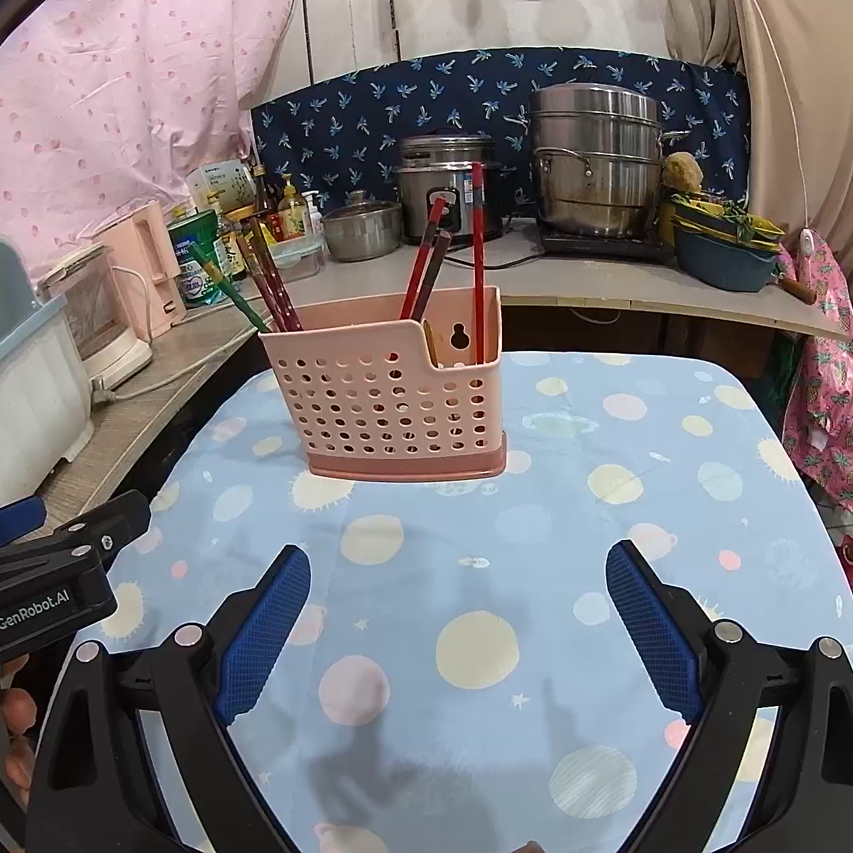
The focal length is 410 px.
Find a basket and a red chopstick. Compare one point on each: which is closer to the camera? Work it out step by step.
Basket: at (367, 398), depth ≈ 30.2 cm
Red chopstick: at (477, 167), depth ≈ 25.7 cm
Depths: 25.7 < 30.2
Closer to the camera: red chopstick
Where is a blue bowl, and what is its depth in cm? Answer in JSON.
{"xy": [721, 264], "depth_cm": 57.2}
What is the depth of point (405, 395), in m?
0.297
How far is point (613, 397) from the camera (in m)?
0.414
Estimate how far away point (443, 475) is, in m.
0.345
